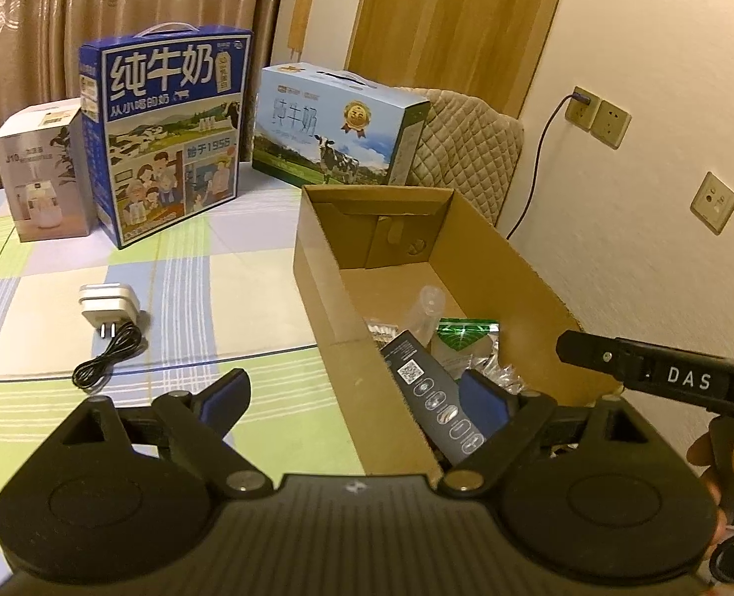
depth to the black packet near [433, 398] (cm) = 27.8
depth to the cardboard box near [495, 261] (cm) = 43.0
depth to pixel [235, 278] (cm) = 45.6
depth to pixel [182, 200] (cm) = 48.7
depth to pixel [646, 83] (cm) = 51.4
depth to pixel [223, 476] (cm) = 6.1
